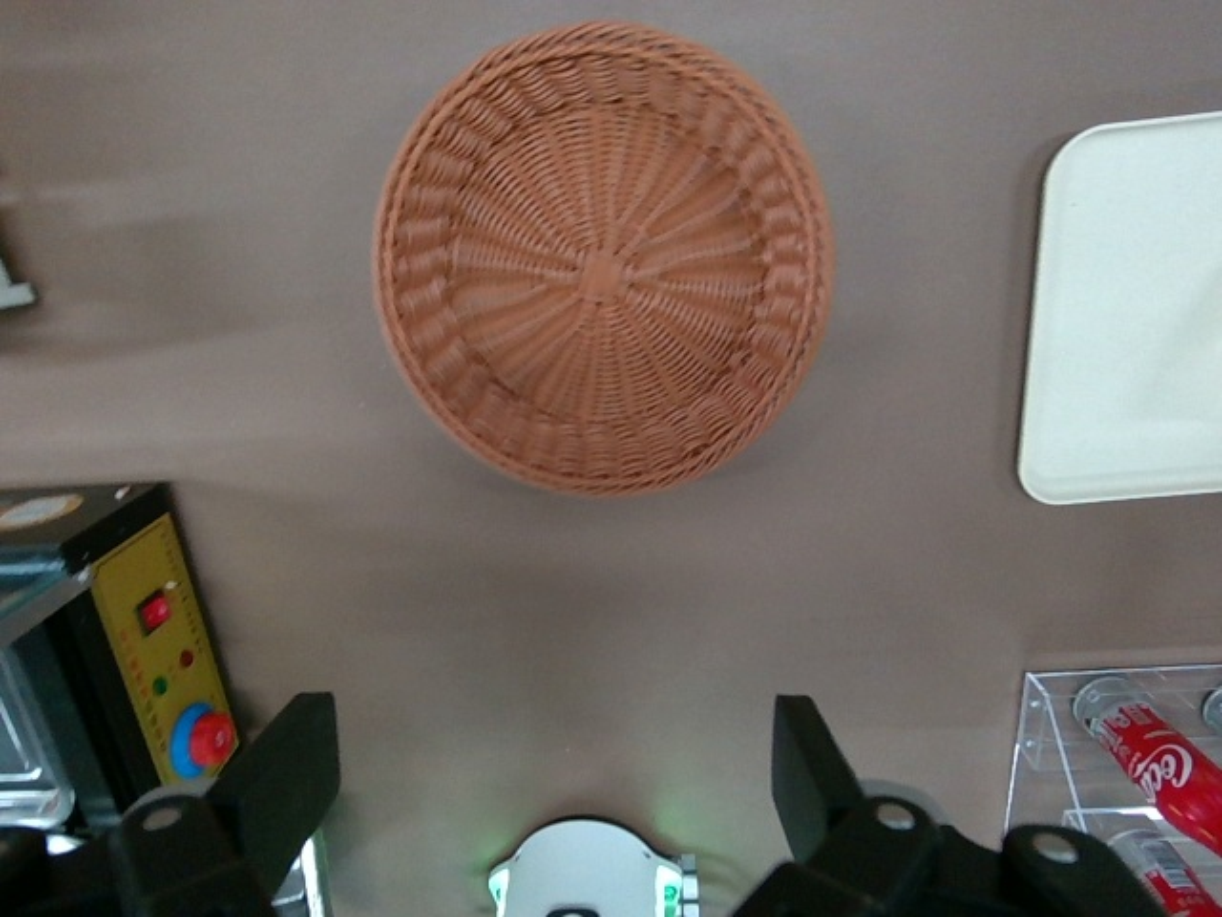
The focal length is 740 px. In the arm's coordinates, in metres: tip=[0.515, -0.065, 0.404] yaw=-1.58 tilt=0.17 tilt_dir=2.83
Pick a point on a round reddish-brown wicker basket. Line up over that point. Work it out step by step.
Round reddish-brown wicker basket: pixel (604, 230)
Where the gripper would land: (622, 366)
Error right in the picture ≈ -0.012 m
Error up in the picture ≈ 0.094 m
Picture right, in the arm's axes = (cos(yaw), sin(yaw)) = (cos(-1.58), sin(-1.58)) = (-0.009, -1.000)
Picture up, in the arm's axes = (-sin(yaw), cos(yaw)) = (1.000, -0.009)
Move = error right · picture right + error up · picture up = -0.012 · (-0.009, -1.000) + 0.094 · (1.000, -0.009) = (0.094, 0.011) m
Target = tip + move = (0.515, -0.065) + (0.094, 0.011) = (0.609, -0.054) m
Distance to move = √(0.094² + 0.011²) = 0.095 m
Lined up already (within 0.02 m)? 0.095 ≥ 0.02, so no
